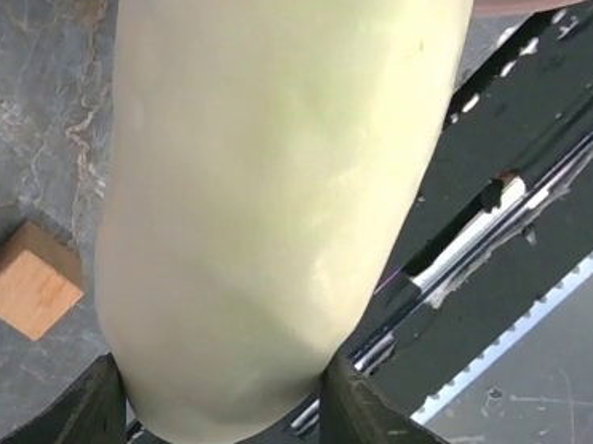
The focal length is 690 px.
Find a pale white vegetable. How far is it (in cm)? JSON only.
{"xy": [293, 15], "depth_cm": 9.3}
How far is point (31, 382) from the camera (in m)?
0.32
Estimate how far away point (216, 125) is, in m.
0.10
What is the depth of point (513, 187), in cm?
32.4
